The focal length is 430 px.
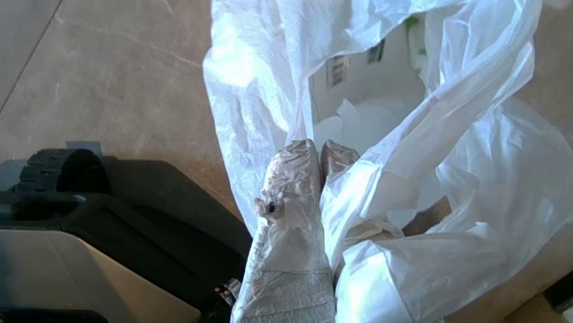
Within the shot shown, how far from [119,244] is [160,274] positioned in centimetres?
5.1

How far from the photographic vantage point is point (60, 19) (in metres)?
0.571

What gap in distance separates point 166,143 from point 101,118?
98mm

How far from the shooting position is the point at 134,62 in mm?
584

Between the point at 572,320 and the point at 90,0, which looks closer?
the point at 90,0

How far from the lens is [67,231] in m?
0.383

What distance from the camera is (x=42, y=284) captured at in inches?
16.04

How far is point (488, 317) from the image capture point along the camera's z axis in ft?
2.311

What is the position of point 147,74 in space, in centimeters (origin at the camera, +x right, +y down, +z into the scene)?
(-19.1, -11.9, 58.9)

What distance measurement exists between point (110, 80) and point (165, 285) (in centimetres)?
31.9

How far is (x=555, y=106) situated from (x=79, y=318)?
25.17 inches

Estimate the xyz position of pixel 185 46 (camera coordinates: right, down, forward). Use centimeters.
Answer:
(-13.6, -15.2, 57.5)

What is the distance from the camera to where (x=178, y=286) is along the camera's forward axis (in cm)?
43.0

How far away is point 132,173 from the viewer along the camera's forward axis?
64.1cm

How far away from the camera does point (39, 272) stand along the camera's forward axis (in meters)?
0.402

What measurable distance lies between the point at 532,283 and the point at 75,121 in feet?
2.461

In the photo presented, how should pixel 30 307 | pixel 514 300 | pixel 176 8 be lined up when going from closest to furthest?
pixel 30 307, pixel 176 8, pixel 514 300

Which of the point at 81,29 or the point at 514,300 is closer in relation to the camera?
the point at 81,29

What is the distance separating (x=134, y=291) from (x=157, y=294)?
0.071ft

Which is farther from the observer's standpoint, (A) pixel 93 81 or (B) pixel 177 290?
(A) pixel 93 81

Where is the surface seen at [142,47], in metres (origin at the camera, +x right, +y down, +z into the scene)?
(-0.193, -0.152, 0.577)

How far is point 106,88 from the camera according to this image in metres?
0.598

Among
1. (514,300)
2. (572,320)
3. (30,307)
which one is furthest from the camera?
(514,300)
